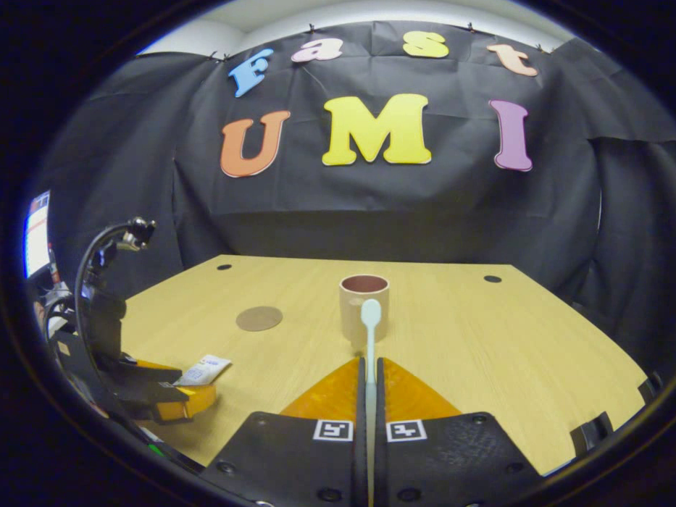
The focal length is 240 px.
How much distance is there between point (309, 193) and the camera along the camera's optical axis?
75.2cm

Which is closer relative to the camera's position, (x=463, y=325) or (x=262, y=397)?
(x=262, y=397)

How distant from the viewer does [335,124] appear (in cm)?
69.9

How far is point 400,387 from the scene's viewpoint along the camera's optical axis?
0.323 feet

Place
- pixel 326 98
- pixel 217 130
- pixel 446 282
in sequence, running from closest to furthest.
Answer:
pixel 446 282, pixel 326 98, pixel 217 130

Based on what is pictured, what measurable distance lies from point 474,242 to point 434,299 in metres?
0.348

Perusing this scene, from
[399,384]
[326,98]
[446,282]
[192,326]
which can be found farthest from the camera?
[326,98]

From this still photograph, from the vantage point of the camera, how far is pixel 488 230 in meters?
0.640

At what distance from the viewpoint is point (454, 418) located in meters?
0.058

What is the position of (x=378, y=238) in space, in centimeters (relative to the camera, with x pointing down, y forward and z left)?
(-5.5, 74.1, -13.1)

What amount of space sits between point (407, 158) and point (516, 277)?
1.792ft

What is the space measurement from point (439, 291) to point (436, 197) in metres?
0.346

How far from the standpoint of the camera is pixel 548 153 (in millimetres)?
473

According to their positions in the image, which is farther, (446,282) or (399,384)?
(446,282)

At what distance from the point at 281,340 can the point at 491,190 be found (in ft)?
2.447

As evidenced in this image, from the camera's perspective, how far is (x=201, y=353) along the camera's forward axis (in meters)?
0.303

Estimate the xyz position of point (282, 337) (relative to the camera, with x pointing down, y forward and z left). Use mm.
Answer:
(159, 359, 98)

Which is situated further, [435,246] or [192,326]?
[435,246]

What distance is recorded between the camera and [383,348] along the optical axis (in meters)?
0.324

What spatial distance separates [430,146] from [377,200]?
0.274 m

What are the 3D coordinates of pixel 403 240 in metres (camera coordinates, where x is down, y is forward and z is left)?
(-0.047, 0.725, -0.209)

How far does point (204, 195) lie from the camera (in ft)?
2.742

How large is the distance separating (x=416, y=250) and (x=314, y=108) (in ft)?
2.306
